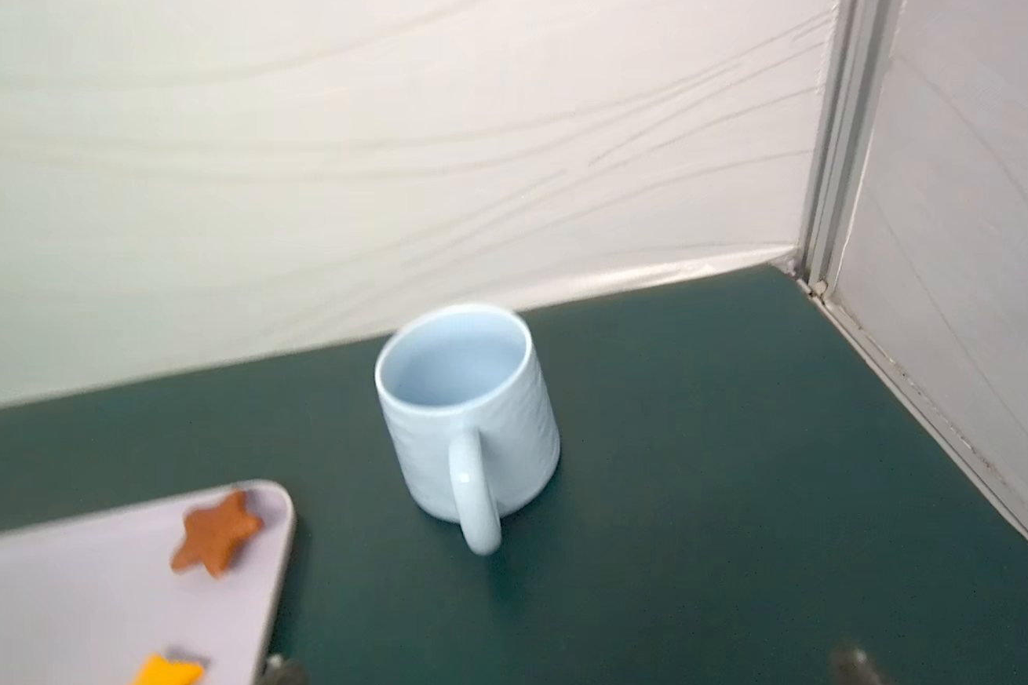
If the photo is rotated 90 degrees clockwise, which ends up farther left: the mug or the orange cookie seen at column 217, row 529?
the orange cookie
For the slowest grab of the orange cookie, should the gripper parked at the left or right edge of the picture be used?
right
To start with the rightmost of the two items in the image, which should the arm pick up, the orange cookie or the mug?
the mug
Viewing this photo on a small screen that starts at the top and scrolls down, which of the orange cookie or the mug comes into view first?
the mug
